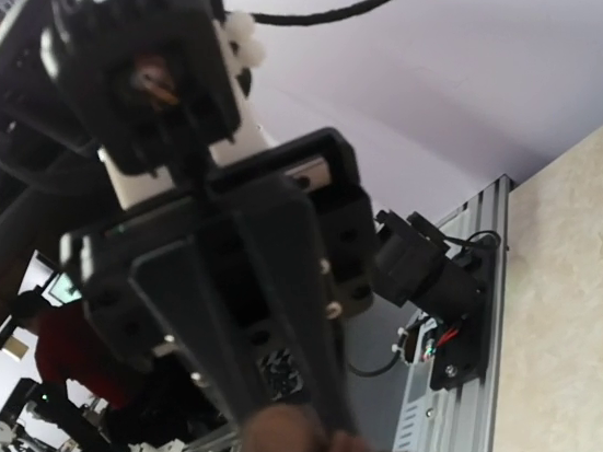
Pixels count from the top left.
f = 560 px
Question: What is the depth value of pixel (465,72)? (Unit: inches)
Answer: ~25 inches

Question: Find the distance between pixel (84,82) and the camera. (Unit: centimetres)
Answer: ~11 centimetres

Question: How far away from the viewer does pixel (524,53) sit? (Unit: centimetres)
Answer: ~60 centimetres

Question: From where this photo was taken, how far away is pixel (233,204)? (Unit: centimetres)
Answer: ~17 centimetres

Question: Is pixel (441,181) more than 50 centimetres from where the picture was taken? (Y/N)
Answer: Y

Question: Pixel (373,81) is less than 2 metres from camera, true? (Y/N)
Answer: Y

